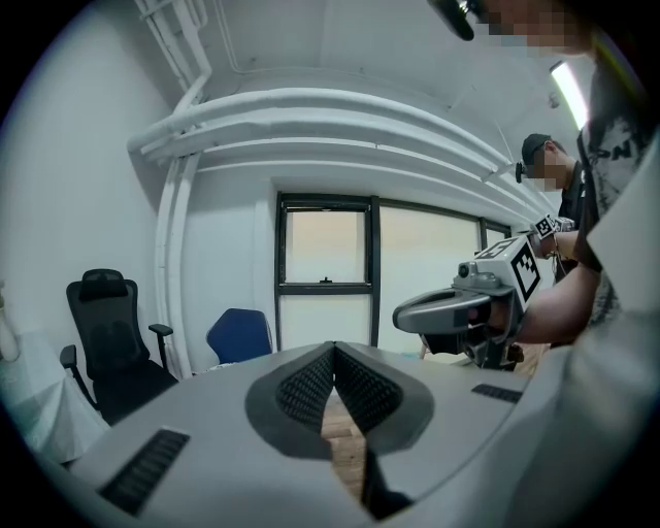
In this photo, of point (296, 302) and the blue chair located at (239, 336), the more distant one is point (296, 302).
Between point (404, 230) and point (265, 237), the one that lies farther from the camera is point (404, 230).
Looking at point (327, 285) and point (344, 147), the one further back is point (327, 285).
Along the camera's viewing axis, point (293, 322) is 5 feet out.
